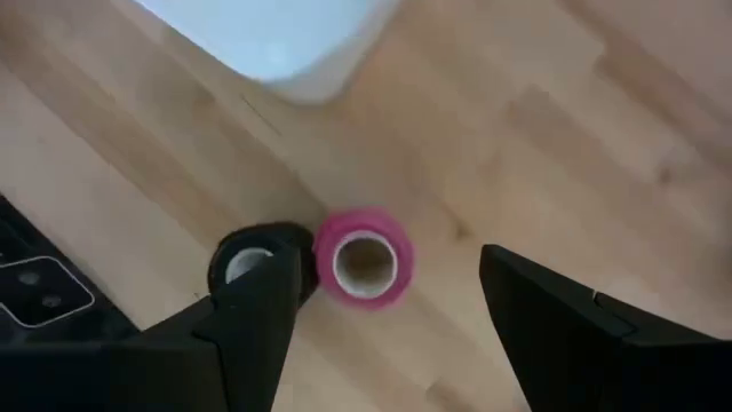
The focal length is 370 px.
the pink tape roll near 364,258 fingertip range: 11 cm
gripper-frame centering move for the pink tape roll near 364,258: left by 1 cm, down by 5 cm
